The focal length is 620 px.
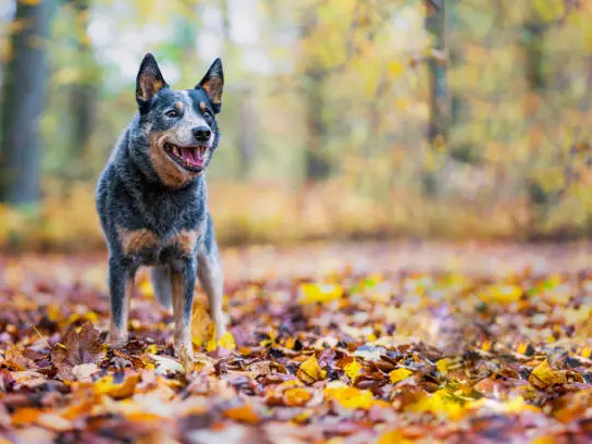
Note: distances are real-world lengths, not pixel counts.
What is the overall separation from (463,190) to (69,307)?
513 inches

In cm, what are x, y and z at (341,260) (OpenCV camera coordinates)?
(77, 66, 1064)

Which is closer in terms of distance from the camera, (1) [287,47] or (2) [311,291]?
(2) [311,291]

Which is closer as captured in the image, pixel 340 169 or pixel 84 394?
pixel 84 394

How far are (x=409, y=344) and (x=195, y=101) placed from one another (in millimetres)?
2019

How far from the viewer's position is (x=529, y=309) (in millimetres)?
5494

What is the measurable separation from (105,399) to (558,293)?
4.98m

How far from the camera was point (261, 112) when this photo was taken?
26895 mm

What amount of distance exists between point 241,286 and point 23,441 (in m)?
5.29

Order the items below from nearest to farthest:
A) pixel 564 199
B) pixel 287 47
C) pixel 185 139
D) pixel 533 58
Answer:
pixel 185 139 < pixel 564 199 < pixel 287 47 < pixel 533 58

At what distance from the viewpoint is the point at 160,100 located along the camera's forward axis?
3829mm

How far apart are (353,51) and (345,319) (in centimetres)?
266

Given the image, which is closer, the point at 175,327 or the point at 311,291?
the point at 175,327

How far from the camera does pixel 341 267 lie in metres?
9.39

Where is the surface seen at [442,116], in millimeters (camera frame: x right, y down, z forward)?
(1367, -981, 5814)

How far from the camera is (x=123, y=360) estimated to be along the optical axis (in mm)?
3176

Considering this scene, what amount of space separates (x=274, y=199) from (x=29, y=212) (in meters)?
6.20

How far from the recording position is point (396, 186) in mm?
16425

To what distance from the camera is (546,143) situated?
1171cm

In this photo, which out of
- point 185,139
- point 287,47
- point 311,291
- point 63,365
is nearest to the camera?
point 63,365

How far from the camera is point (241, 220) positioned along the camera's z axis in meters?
13.8

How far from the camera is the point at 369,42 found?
5.72 m

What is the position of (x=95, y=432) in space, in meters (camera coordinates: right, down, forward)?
(-0.68, 0.71, 2.08)
